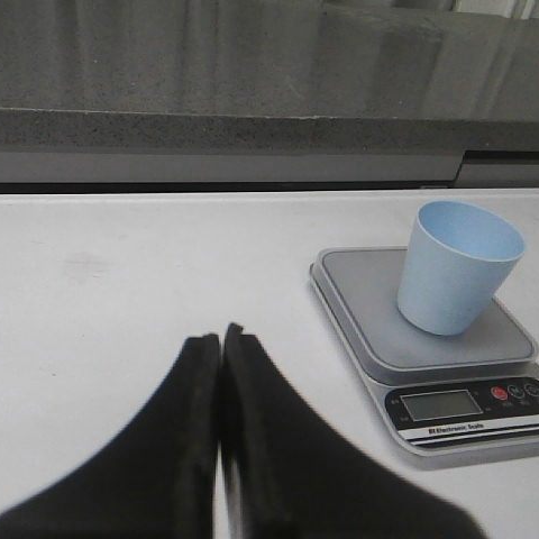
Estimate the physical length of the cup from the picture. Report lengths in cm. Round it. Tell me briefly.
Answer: 10 centimeters, roughly.
